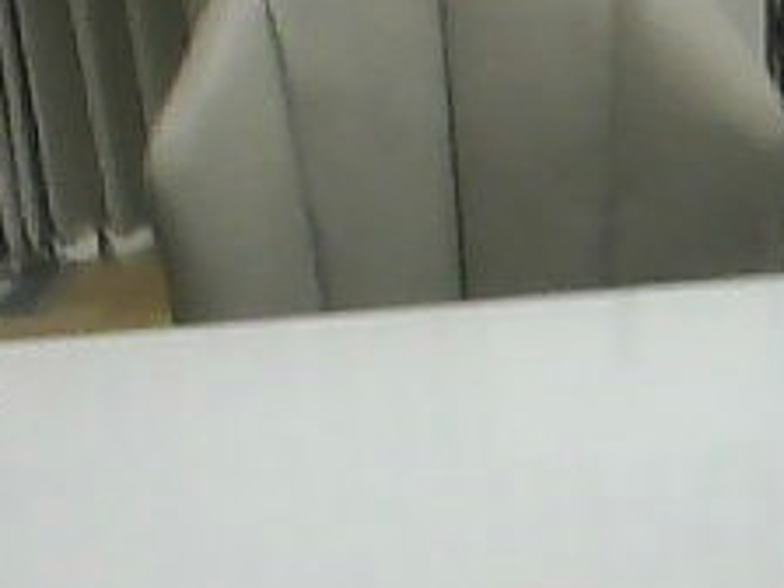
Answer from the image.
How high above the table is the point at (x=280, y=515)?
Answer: 0.0 cm
